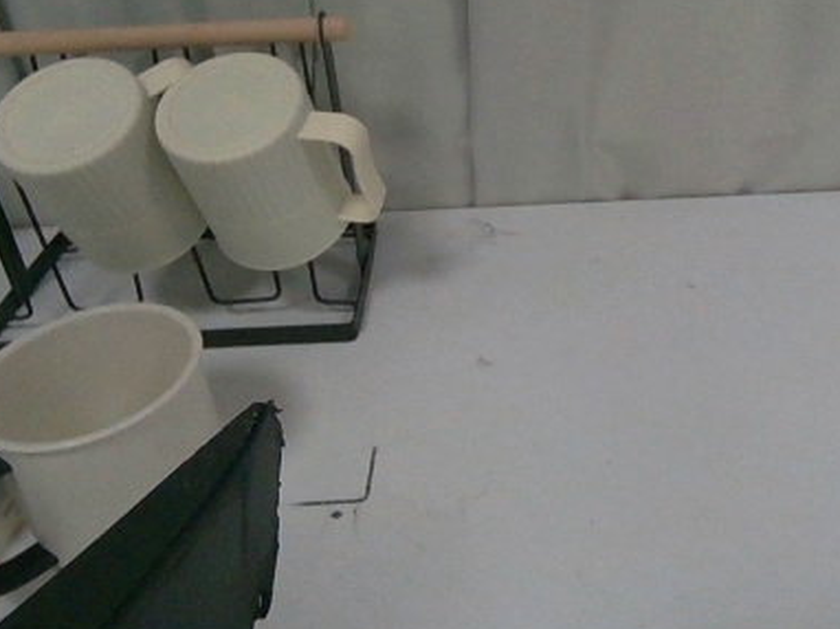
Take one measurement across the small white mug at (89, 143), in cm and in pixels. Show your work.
Real size ≈ 11.4 cm
Edge pixels: (74, 60), (113, 268)
Apparent size = √((113 - 74)² + (268 - 60)²) = 212 px
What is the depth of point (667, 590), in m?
0.376
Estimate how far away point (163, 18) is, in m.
0.547
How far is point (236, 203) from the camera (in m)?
0.447
